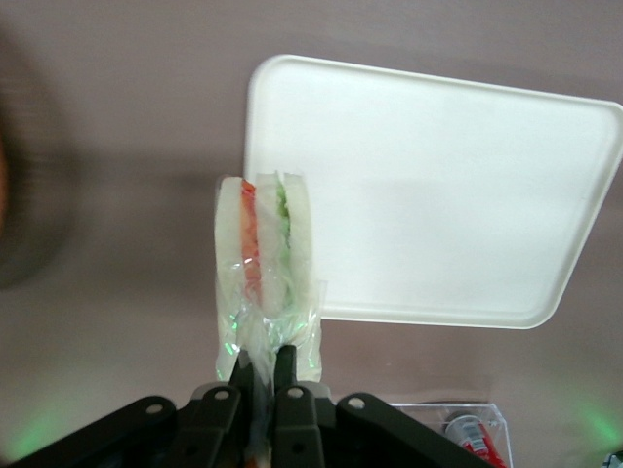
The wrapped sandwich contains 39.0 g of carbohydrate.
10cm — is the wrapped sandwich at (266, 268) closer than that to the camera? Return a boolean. false
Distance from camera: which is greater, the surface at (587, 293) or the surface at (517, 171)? the surface at (587, 293)
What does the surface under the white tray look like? It is a plain, smooth, greyish-brown surface.
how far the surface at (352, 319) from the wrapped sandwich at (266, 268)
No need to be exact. around 31cm
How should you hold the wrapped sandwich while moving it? Grip it gently but securely so that the soft bread isn't crushed and the wrapper doesn't slip.
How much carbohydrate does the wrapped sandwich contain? The wrapped sandwich contains 39.0 g of carbohydrate.
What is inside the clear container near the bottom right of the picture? It holds a cylindrical, can-like object coloured red and silvery white.
